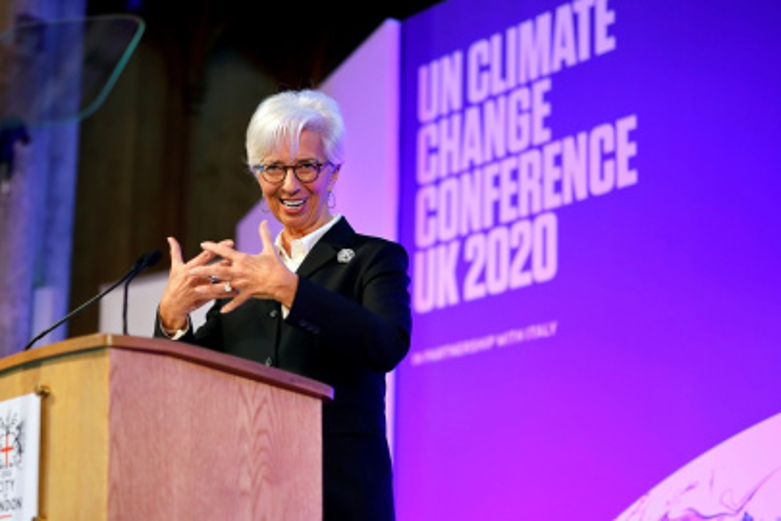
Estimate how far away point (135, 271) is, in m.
5.621
